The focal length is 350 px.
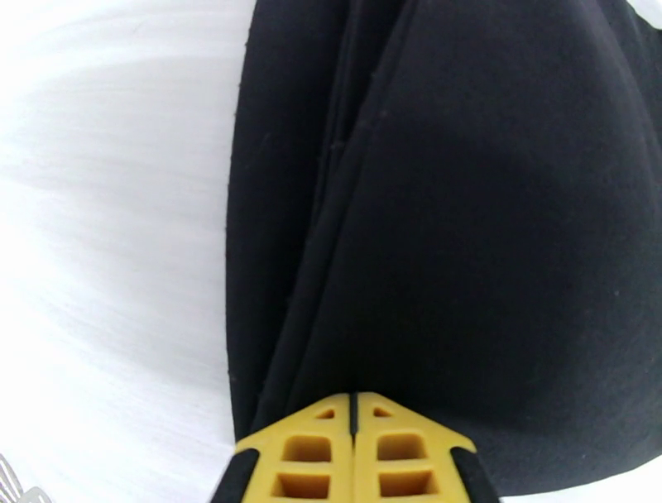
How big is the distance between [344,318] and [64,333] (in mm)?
106

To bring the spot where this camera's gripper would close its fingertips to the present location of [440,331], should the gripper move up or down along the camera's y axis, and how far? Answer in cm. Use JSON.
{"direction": "up", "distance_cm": 2.5}

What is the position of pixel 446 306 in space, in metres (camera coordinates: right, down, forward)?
(0.027, 0.017, 0.087)

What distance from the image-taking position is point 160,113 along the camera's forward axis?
0.087 meters

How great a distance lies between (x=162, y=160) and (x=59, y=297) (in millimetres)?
67

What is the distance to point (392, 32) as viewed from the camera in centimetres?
7.7

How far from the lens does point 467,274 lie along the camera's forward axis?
0.282 ft

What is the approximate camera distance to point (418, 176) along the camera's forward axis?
83 mm

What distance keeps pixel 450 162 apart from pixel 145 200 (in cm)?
8.6

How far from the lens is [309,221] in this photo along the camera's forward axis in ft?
0.278

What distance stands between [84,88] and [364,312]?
0.399 ft

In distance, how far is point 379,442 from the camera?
65mm

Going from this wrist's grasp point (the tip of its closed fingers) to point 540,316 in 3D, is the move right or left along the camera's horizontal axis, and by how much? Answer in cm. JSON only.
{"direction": "right", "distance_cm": 5.5}

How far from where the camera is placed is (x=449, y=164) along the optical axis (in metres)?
0.082

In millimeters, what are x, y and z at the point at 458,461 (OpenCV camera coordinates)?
(22, 43, 55)

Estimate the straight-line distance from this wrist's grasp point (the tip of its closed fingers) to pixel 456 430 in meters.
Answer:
0.034

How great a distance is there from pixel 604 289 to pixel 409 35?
0.098 m

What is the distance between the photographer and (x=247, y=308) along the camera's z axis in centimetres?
8.8

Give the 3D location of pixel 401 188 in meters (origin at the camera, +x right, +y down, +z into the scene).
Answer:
(0.014, -0.013, 0.083)

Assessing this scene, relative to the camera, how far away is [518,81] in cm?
7.9

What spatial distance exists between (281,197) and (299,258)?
16 mm

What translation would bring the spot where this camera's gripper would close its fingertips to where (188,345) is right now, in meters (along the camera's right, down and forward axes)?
(-0.049, -0.017, 0.002)
